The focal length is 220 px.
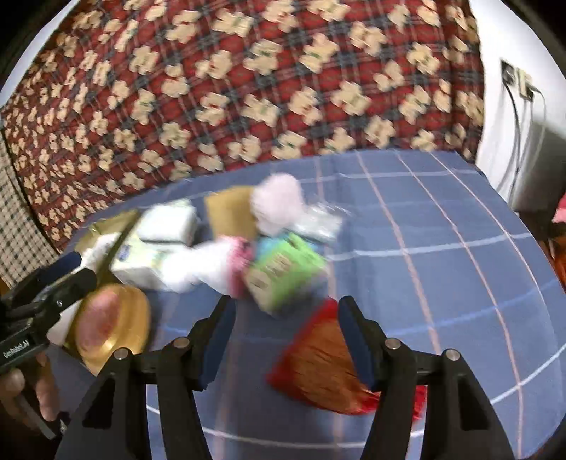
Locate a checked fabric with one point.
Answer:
(14, 226)

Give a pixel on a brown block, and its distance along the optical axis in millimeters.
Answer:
[230, 212], 234 millimeters

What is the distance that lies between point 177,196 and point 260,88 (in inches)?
11.29

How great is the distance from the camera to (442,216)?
0.24m

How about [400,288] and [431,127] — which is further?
[431,127]

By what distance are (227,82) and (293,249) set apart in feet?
1.17

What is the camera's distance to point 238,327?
0.626ft

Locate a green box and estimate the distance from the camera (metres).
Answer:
(283, 269), 0.190 metres

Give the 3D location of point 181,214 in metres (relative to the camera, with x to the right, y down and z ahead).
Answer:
(-0.118, -0.032, 0.226)

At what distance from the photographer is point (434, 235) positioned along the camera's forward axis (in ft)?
0.73

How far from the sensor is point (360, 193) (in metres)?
0.31

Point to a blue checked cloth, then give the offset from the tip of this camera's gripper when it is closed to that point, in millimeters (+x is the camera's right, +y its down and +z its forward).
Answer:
(425, 248), offset (159, -31, 84)

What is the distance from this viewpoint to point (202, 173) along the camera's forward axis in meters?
0.48

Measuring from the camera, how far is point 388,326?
0.16 m

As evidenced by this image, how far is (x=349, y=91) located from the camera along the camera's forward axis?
333 mm

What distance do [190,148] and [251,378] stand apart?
1.516ft

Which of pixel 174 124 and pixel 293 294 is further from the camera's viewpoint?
pixel 174 124

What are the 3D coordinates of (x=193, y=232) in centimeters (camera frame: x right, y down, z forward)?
(-10.3, -1.2, 22.8)

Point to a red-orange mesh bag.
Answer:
(325,357)

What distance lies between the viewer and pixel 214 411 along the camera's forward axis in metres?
0.13

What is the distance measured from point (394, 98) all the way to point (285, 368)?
48.0cm

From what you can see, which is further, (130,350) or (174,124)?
(174,124)
